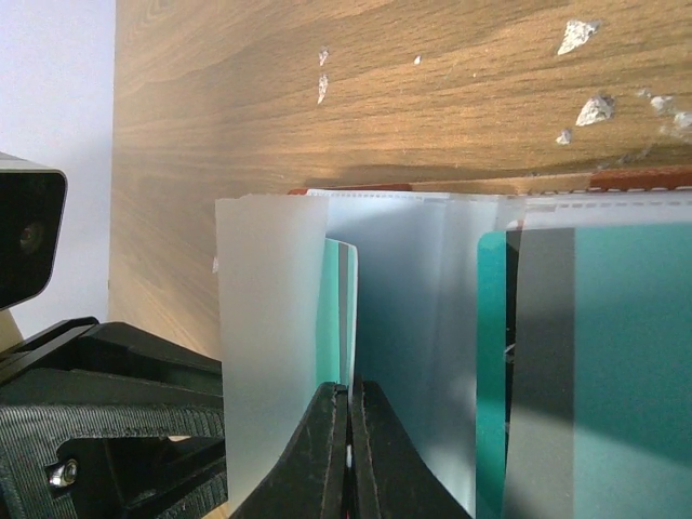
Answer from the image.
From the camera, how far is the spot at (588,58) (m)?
Approximately 0.076 meters
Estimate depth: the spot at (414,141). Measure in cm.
Approximately 11.0 centimeters
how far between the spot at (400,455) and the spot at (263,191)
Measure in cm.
Approximately 13.7 centimeters
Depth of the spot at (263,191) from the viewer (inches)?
Approximately 7.0 inches
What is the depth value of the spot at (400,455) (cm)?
Approximately 6.2 centimeters
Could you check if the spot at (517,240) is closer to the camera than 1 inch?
No
